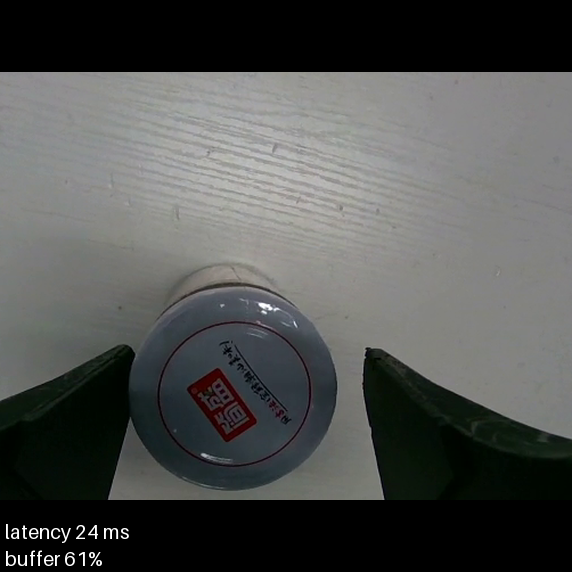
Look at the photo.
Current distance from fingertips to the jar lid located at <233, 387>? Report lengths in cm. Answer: 2.2
